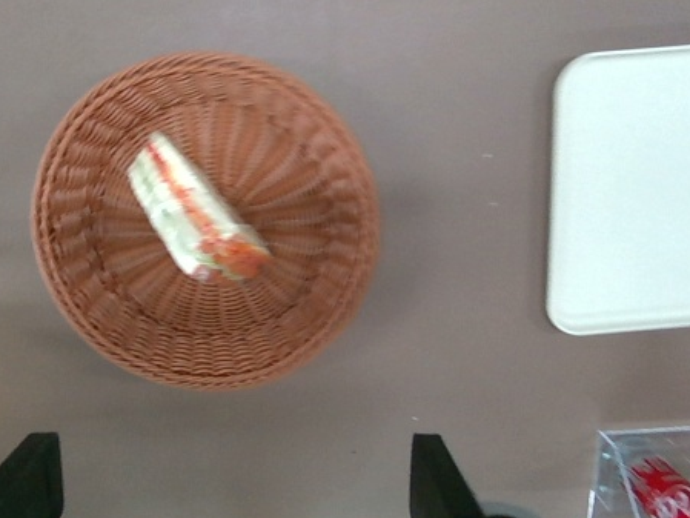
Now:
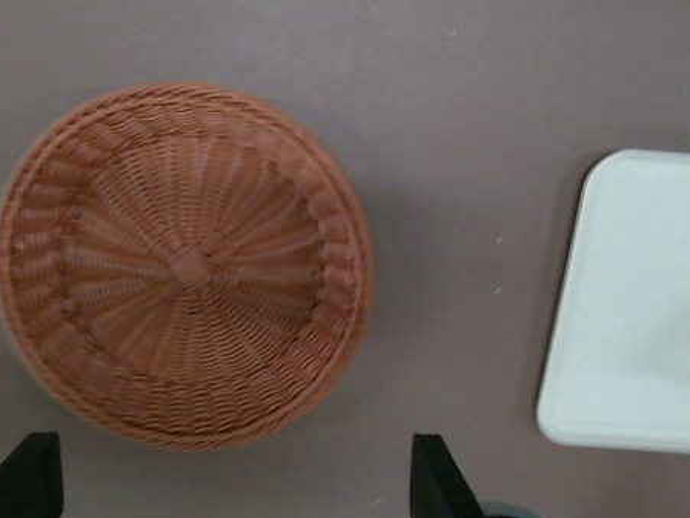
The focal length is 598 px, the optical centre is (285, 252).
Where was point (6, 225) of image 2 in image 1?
[43, 207]
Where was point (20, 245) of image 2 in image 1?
[57, 224]
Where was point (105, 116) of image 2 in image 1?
[115, 94]
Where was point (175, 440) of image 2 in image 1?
[222, 380]
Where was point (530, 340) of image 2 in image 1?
[531, 244]
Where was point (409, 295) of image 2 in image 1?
[413, 220]
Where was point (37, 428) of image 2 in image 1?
[95, 396]
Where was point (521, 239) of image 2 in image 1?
[507, 151]
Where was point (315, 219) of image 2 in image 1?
[317, 160]
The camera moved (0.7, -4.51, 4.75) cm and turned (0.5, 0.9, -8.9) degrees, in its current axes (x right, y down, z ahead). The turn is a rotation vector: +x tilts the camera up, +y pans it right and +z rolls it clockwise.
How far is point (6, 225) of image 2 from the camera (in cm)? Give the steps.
Match in image 1: (43, 207)
Lens distortion: small
With the camera's turn undone = (43, 207) rotated by (-0.5, -0.9, 8.9) degrees = (42, 174)
Shift in y = 174 − 225 = -51 px
Pixels from centre = 174 − 252 = -78 px
Depth = (focal length × move down − pixels from centre × move ahead) / shift = (598 × (-4.51) − (-78) × 4.75) / (-51) = (-2696.98 − (-370.5)) / (-51) = -2326.48 / (-51) = 45.6 cm
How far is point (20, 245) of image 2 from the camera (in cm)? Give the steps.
Match in image 1: (57, 224)
Lens distortion: small
With the camera's turn undone = (57, 224) rotated by (-0.5, -0.9, 8.9) degrees = (53, 193)
Shift in y = 193 − 245 = -52 px
Pixels from centre = 193 − 252 = -59 px
Depth = (focal length × move down − pixels from centre × move ahead) / shift = (598 × (-4.51) − (-59) × 4.75) / (-52) = (-2696.98 − (-280.25)) / (-52) = -2416.73 / (-52) = 46.5 cm
